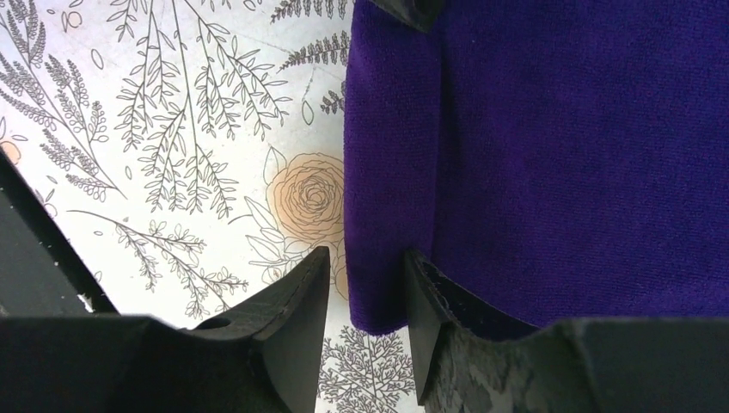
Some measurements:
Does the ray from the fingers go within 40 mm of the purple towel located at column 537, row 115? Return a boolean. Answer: False
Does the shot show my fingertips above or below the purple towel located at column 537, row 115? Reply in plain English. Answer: In the shot, the fingertips are below the purple towel located at column 537, row 115.
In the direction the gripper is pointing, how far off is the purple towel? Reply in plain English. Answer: 33 mm in the pointing direction.
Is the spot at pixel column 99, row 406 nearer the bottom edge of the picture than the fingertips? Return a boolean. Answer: True.
